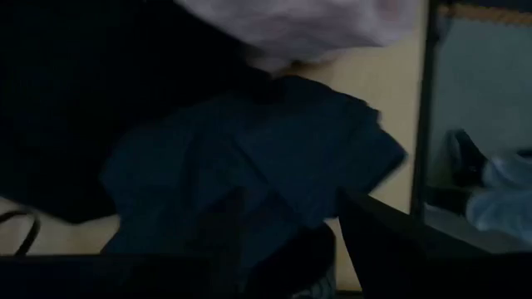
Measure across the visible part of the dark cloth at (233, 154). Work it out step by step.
True span: about 13.3 cm
Edges: (211, 101), (274, 251)
Span in the image = sqrt((274 - 211)^2 + (251 - 101)^2) = 163 px
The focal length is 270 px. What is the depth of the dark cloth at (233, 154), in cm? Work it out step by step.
Distance from the camera = focal length * true span / span in the image = 270 * 13.3 / 163 = 22.0 cm
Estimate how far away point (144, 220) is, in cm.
21.4
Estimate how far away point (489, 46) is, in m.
1.42
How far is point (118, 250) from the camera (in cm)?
21.2
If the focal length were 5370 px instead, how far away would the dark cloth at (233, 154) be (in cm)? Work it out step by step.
Distance from the camera = focal length * true span / span in the image = 5370 * 13.3 / 163 = 438.2 cm
